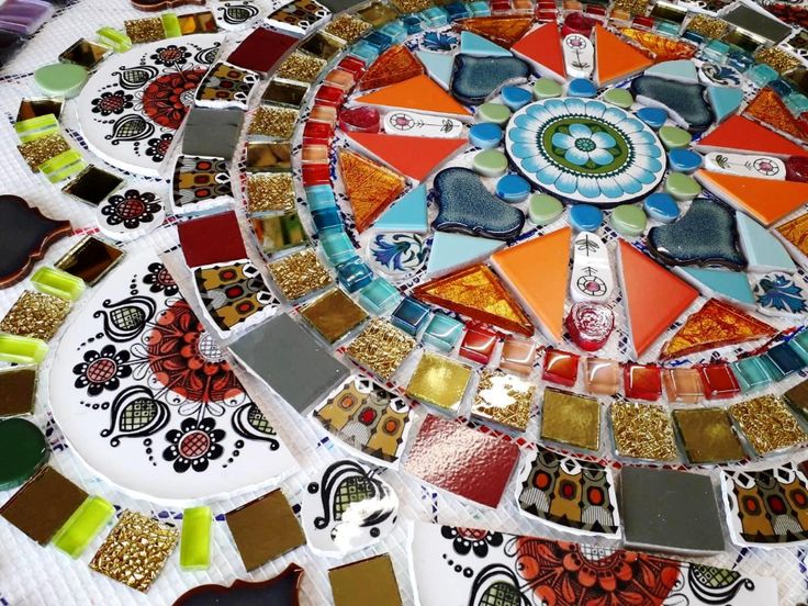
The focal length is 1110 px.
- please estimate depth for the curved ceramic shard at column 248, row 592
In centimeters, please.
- 34.9cm
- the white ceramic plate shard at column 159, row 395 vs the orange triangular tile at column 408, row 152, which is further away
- the orange triangular tile
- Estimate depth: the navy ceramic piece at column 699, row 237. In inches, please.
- 17.1in
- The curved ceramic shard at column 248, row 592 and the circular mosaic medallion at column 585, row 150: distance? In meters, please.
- 0.223m
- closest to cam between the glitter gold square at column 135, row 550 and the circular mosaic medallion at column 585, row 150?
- the glitter gold square
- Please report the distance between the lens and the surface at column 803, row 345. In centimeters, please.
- 41.3cm
